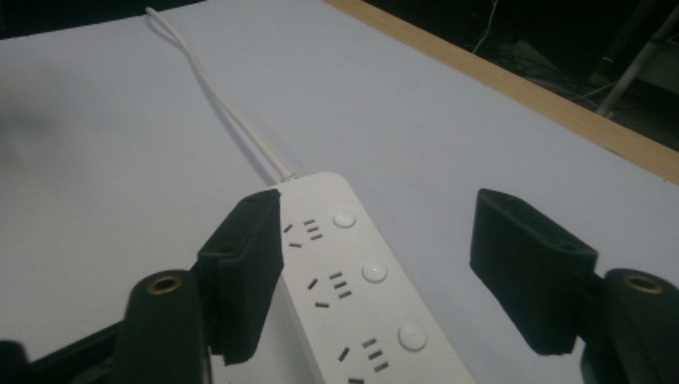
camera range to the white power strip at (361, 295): 19.6 cm
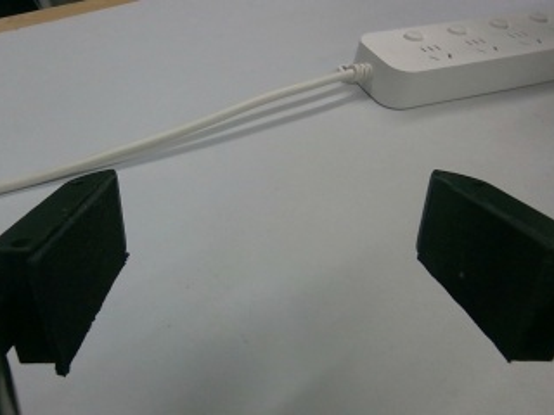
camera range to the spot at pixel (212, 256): 19.3 cm
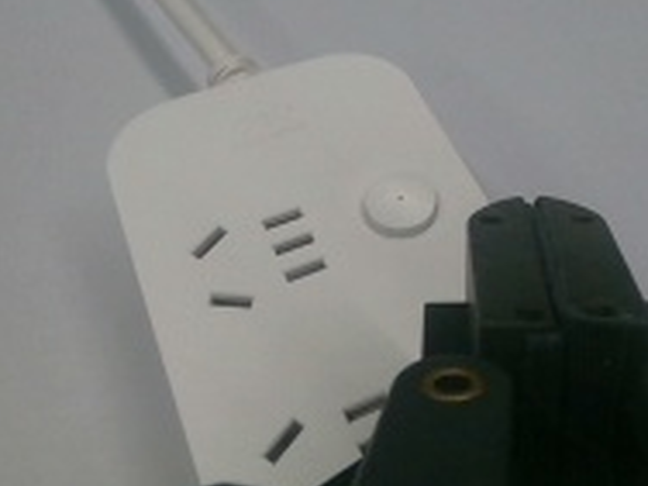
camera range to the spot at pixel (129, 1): 23.4 cm
